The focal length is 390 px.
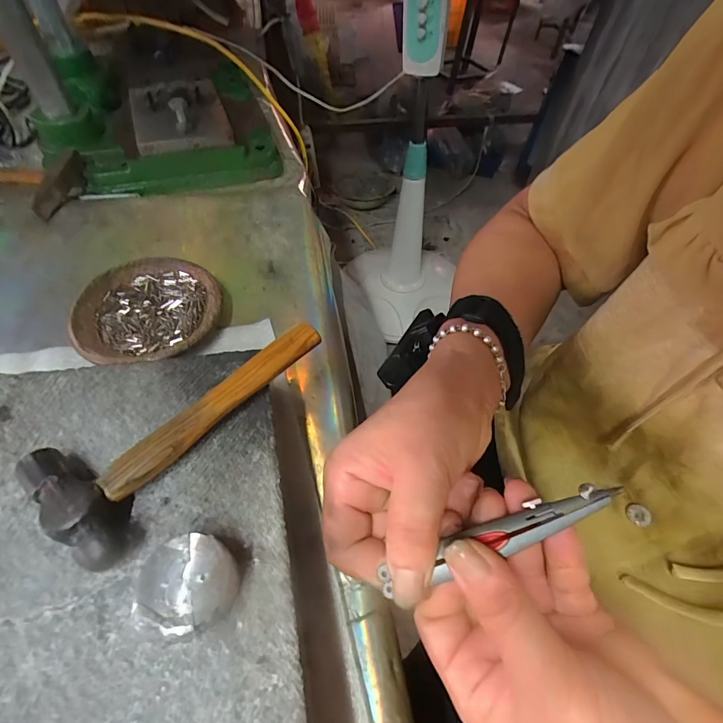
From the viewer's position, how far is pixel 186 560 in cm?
15.4

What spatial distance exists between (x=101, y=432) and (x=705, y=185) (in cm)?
33.8

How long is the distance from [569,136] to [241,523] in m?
1.01

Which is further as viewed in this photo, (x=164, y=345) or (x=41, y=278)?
(x=41, y=278)

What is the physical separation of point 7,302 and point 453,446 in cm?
38.7

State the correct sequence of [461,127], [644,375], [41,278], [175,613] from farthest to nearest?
[461,127] → [41,278] → [644,375] → [175,613]

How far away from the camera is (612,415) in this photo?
0.24 metres

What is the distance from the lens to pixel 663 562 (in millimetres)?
220

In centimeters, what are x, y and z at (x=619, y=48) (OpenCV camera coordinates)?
(45.4, -55.0, 68.4)

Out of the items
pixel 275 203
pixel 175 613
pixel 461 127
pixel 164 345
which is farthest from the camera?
pixel 461 127

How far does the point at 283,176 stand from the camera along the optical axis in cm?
48.4

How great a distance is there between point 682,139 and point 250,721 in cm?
32.3

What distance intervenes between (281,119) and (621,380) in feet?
2.03

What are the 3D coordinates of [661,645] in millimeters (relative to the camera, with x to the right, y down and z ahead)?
(158, 149, 205)

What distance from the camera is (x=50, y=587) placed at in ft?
0.53

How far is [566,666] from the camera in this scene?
13.2 cm

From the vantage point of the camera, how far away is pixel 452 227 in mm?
1335

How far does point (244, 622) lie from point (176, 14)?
1005 millimetres

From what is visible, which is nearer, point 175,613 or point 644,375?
point 175,613

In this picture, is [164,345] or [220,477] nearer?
[220,477]

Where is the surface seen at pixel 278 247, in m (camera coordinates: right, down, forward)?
(-0.081, -0.111, 0.381)

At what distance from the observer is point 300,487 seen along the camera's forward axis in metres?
0.24

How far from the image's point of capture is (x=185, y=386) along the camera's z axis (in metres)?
0.22
